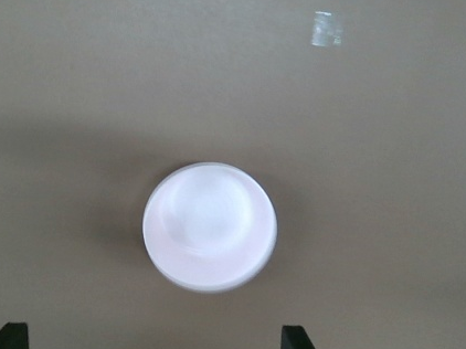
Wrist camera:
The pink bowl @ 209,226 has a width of 12.9 cm.
